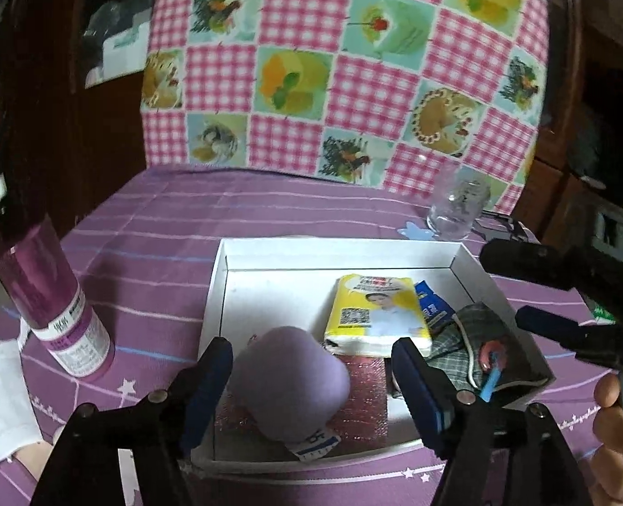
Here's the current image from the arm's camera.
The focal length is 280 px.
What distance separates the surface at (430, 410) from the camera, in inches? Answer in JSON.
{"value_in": 2.7}

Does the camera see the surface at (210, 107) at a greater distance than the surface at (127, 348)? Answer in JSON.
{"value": true}

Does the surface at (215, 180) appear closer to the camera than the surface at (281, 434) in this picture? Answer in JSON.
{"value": false}

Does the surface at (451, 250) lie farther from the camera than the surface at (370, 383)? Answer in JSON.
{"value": true}

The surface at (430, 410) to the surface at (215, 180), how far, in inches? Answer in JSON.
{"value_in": 18.9}

